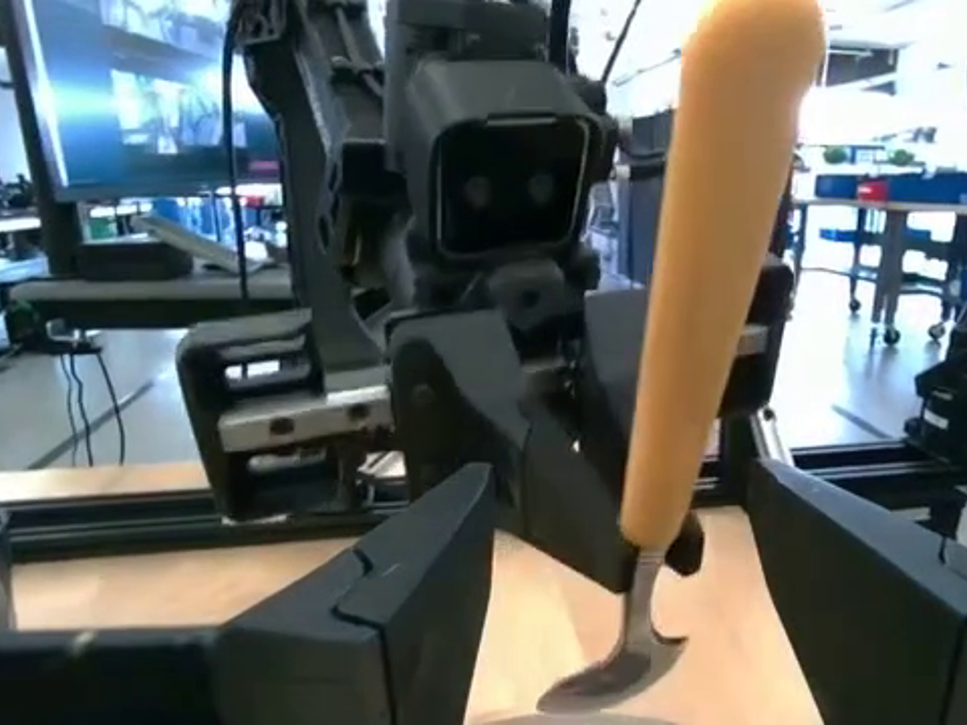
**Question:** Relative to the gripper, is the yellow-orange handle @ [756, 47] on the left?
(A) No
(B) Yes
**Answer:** (A) No

